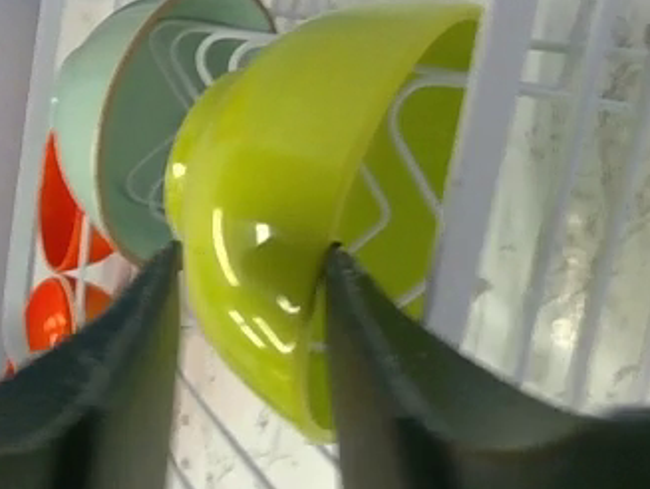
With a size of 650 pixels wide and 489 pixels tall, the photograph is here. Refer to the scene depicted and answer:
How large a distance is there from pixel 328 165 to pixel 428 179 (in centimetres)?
5.6

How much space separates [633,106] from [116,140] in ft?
0.561

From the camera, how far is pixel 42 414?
0.076m

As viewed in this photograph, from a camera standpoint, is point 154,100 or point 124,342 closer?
point 124,342

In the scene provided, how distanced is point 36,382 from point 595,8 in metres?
0.213

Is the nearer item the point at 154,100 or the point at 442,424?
the point at 442,424

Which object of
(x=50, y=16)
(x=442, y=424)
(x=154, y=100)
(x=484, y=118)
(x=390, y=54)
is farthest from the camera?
(x=50, y=16)

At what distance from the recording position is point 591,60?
9.53 inches

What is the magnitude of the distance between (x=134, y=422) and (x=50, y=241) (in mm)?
511

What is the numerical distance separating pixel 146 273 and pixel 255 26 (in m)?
0.195

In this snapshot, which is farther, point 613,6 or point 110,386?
point 613,6

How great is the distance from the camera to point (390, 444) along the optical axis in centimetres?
7.5

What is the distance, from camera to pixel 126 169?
11.13 inches

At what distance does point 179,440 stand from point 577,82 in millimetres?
342

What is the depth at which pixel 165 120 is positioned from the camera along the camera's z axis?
0.947 ft

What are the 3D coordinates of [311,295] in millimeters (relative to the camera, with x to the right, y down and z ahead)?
(-3, 9, 151)

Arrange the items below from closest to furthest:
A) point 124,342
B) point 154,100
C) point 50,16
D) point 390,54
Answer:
point 124,342
point 390,54
point 154,100
point 50,16

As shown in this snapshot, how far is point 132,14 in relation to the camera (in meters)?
0.276

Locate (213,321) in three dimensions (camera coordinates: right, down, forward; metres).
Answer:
(-0.024, 0.016, 0.168)

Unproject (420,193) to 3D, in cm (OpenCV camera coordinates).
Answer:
(2.4, -1.3, 19.7)

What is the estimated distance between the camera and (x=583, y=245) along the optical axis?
0.246 meters

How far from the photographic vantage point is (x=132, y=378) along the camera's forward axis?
3.50 inches

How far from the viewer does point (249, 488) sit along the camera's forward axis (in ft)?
1.367
